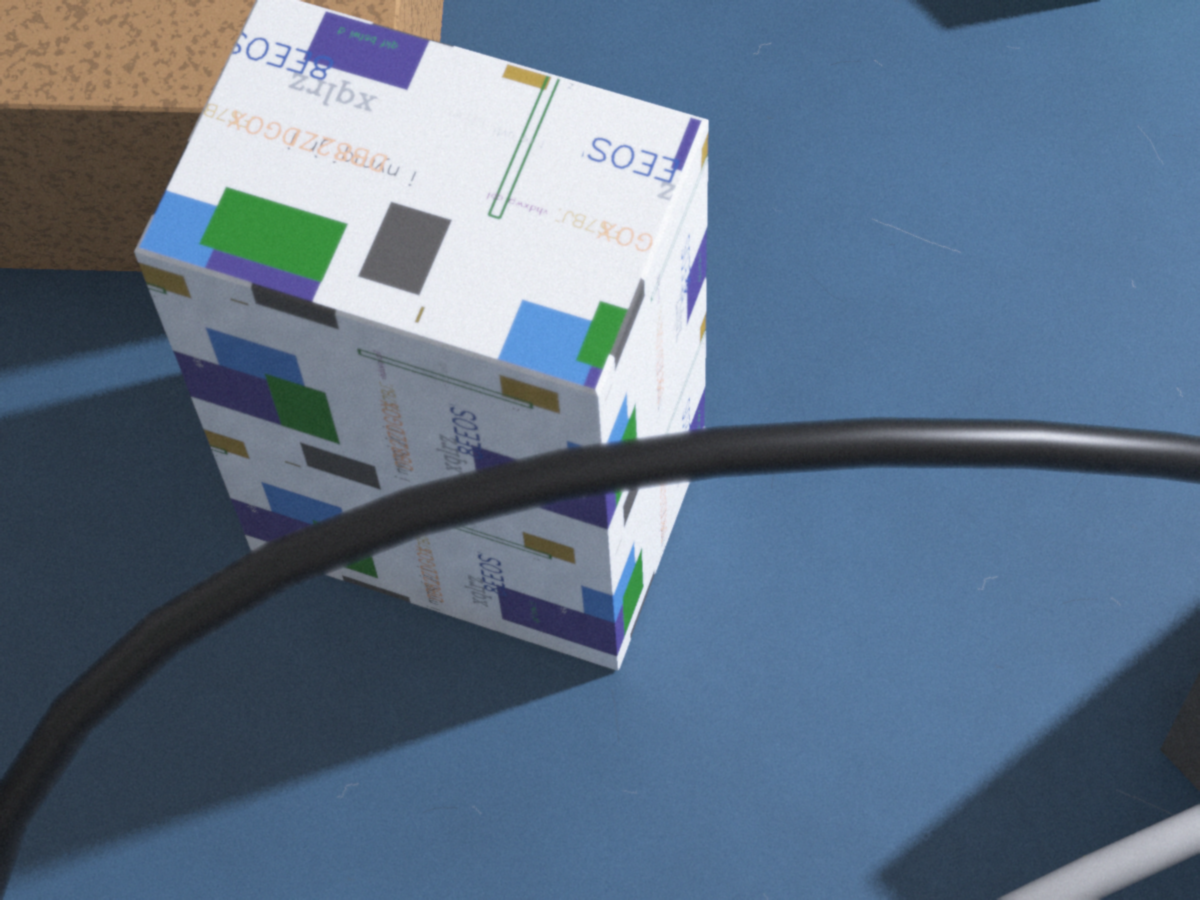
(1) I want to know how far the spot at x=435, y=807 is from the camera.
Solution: I'd estimate 61.8 cm.
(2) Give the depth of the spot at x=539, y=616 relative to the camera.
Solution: It's about 61.4 cm away.
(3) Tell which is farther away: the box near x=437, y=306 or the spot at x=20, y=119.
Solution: The spot at x=20, y=119, by depth.
